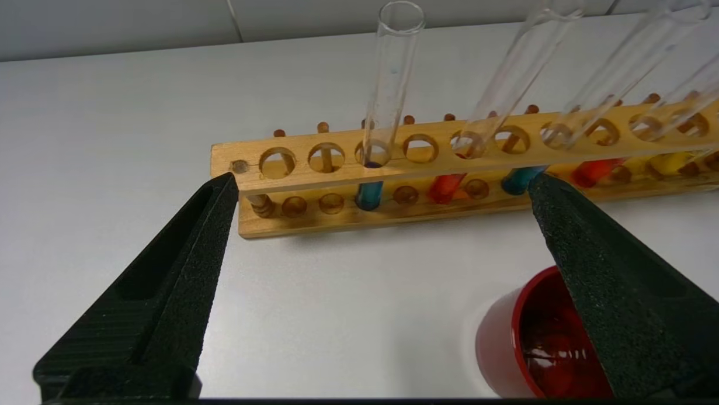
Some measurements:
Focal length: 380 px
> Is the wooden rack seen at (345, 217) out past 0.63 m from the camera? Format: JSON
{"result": false}
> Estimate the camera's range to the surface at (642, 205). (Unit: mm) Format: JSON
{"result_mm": 320}
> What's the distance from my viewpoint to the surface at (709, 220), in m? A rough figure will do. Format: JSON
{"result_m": 0.31}
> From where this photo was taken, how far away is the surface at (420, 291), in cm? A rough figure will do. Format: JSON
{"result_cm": 29}
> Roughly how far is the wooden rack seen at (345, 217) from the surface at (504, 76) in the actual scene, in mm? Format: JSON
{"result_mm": 160}
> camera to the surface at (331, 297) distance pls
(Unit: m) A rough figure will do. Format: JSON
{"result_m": 0.29}
